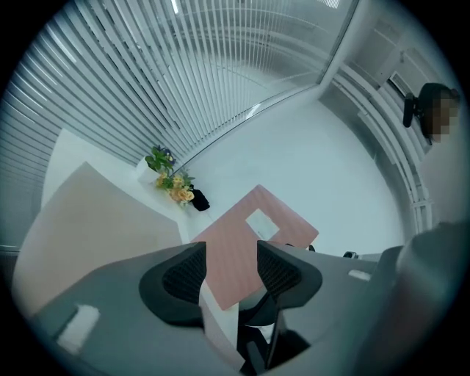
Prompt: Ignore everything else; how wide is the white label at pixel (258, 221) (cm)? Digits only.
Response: 6

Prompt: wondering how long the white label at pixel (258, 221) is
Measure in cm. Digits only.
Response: 9

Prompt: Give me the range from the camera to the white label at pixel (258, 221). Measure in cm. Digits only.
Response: 31

